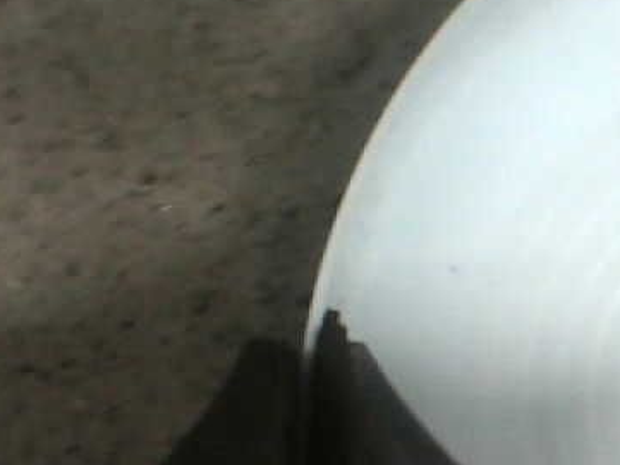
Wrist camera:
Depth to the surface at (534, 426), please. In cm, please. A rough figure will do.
I'd say 16 cm.
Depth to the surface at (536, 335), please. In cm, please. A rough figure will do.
I'd say 16 cm.
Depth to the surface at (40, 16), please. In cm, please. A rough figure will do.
I'd say 15 cm.
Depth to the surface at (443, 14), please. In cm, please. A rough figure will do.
I'd say 16 cm.
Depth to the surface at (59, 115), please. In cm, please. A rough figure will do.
I'd say 15 cm.
